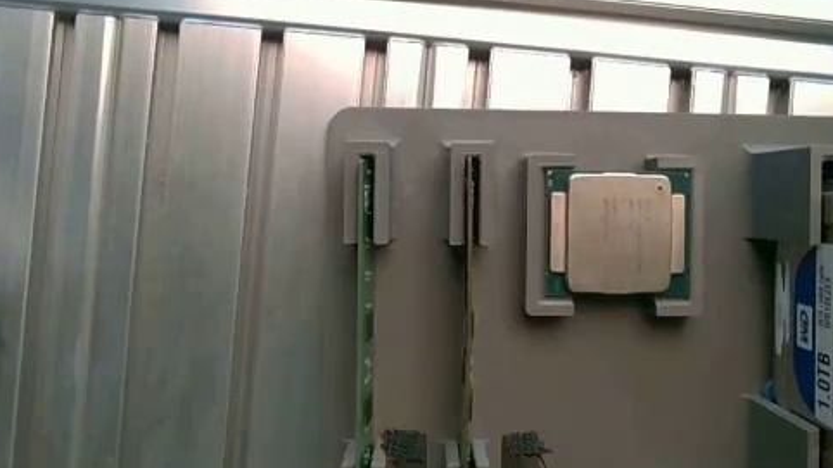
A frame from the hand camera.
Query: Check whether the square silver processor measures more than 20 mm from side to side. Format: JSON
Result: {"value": true}
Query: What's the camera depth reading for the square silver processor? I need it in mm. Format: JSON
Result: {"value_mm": 242}
